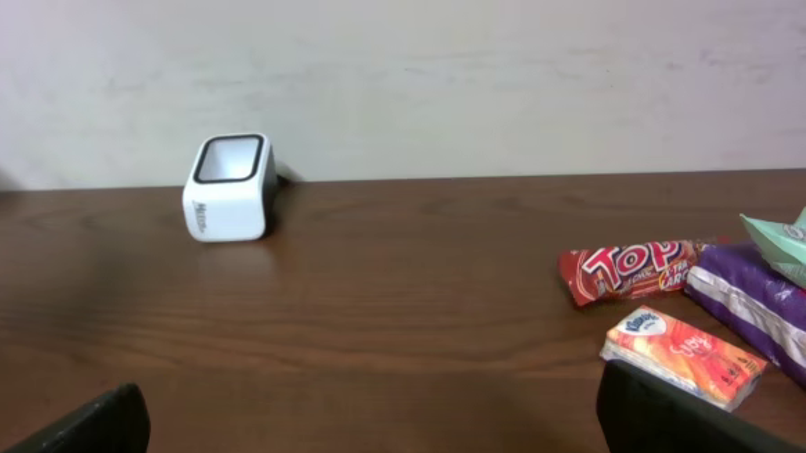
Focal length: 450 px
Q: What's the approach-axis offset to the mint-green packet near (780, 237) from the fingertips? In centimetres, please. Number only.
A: 18.6
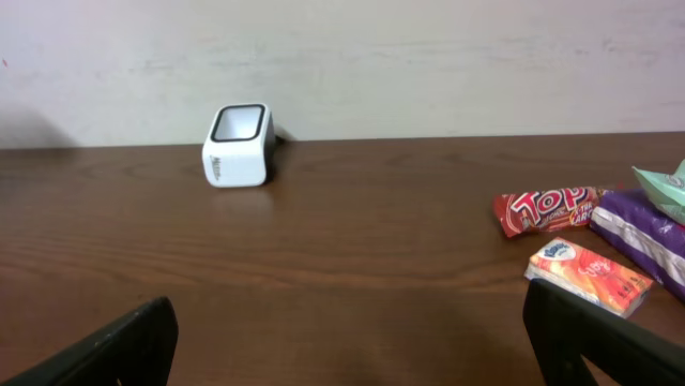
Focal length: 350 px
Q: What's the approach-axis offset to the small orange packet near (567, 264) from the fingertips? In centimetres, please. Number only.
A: 16.5
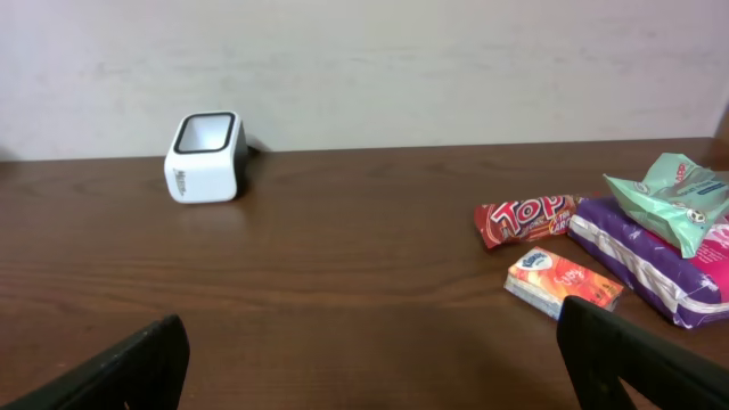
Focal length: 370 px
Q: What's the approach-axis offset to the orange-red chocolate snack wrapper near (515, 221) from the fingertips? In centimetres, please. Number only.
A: 25.1
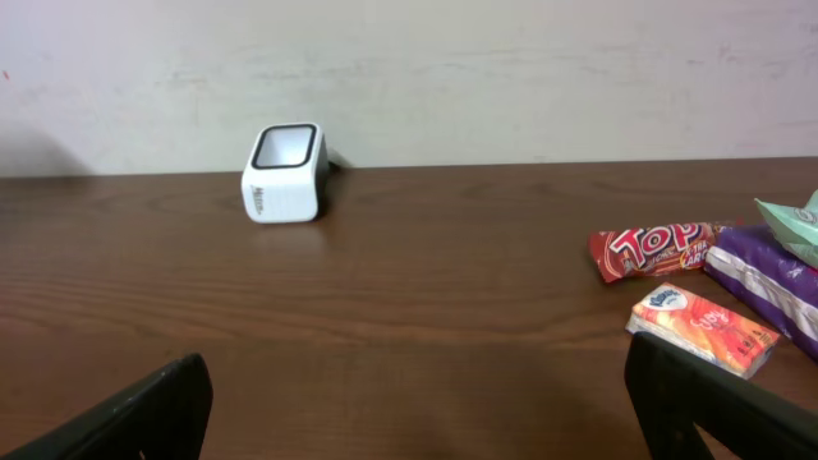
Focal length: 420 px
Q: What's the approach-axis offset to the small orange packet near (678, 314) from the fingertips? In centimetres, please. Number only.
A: 16.4
